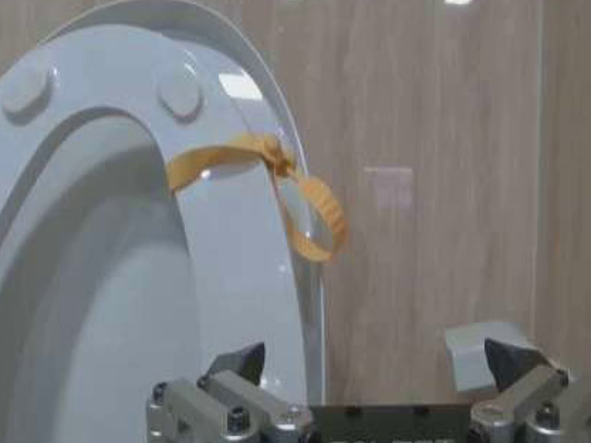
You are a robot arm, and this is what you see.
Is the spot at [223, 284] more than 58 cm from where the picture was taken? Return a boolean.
false

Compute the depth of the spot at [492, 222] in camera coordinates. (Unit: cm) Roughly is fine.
64 cm

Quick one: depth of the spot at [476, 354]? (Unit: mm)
542 mm

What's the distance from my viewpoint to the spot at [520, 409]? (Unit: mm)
129 mm

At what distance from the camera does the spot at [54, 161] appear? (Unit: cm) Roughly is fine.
42 cm

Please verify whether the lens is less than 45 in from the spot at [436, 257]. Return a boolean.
true

